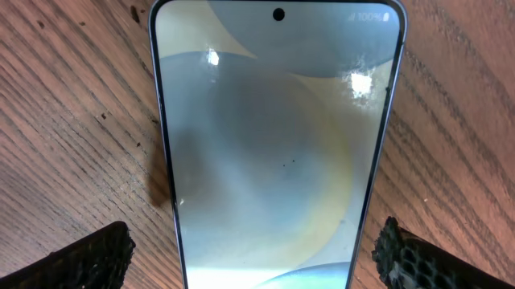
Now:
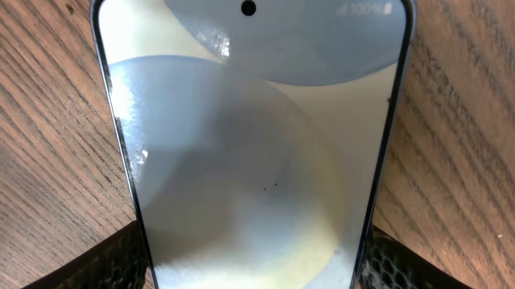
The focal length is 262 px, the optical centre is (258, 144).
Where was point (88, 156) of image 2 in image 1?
[65, 150]
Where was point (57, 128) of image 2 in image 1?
[36, 127]
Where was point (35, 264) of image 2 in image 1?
[21, 255]
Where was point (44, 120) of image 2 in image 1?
[24, 120]
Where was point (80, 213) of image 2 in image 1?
[60, 204]
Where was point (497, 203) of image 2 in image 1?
[418, 171]
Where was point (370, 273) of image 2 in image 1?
on the gripper
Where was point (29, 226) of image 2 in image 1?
[14, 219]
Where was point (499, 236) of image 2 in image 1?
[425, 200]
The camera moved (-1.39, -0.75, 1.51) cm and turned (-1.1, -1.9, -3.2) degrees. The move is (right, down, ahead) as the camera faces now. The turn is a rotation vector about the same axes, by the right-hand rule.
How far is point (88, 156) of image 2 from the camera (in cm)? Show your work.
In image 1: (65, 150)
Lens distortion: small
Corrected for the turn = (65, 150) rotated by (1.1, 1.9, 3.2) degrees = (78, 135)
Disparity in y = 135 - 156 = -21 px
Pixels from centre = 135 - 144 = -9 px
Depth = (focal length * move down - pixels from centre * move ahead) / disparity = (262 * (-0.75) - (-9) * 1.51) / (-21) = (-196.5 - (-13.59)) / (-21) = -182.91 / (-21) = 8.7 cm
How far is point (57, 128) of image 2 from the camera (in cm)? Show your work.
In image 1: (36, 127)
Lens distortion: small
Corrected for the turn = (36, 127) rotated by (1.1, 1.9, 3.2) degrees = (52, 111)
Disparity in y = 111 - 128 = -17 px
Pixels from centre = 111 - 144 = -33 px
Depth = (focal length * move down - pixels from centre * move ahead) / disparity = (262 * (-0.75) - (-33) * 1.51) / (-17) = (-196.5 - (-49.83)) / (-17) = -146.67 / (-17) = 8.6 cm
